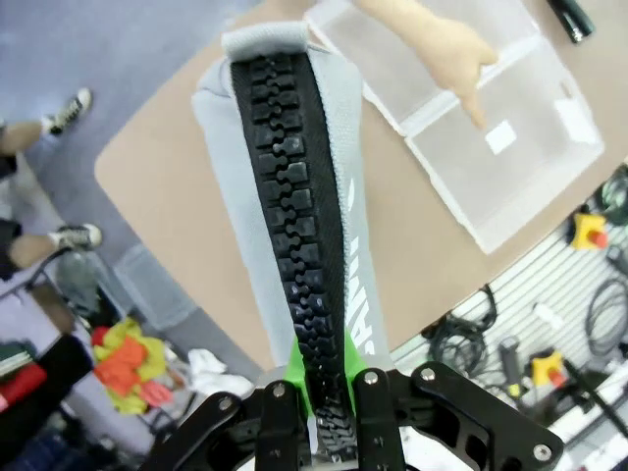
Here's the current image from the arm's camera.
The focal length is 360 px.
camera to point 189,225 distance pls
I'd say 55.8 cm.

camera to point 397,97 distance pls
I'd say 49.3 cm.

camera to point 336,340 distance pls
I'd say 11.6 cm.

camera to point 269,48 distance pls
I'd say 10.5 cm.

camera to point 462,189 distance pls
I'd say 52.9 cm.

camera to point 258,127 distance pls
I'd say 10.2 cm.

